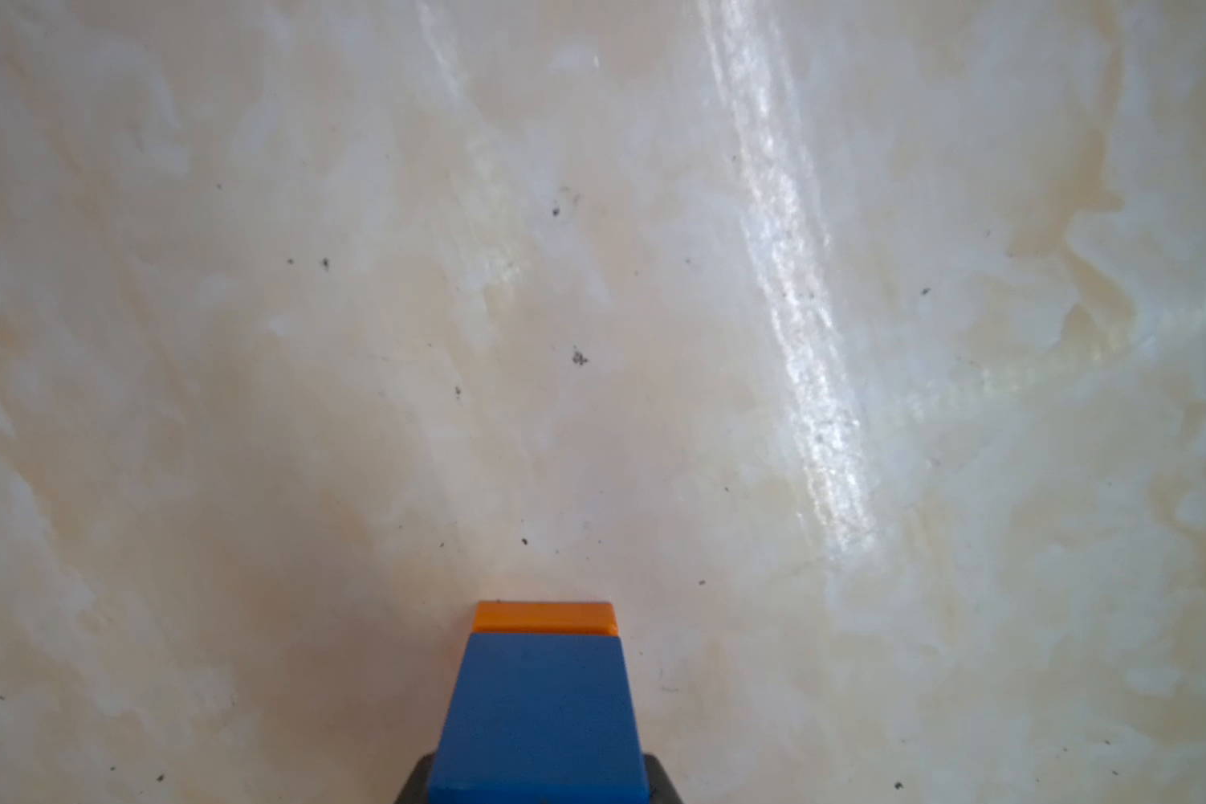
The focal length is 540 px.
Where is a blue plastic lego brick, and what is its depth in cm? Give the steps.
Location: (539, 781)
Edge pixels: (435, 757), (642, 763)
Size in pixels = sqrt((642 - 435)^2 + (763 - 757)^2) = 207 px
Real size: about 3.1 cm
Depth = focal length * real size / size in pixels = 540 * 3.1 / 207 = 8.1 cm
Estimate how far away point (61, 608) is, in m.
0.13
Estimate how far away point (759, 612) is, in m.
0.12
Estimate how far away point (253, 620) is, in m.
0.13
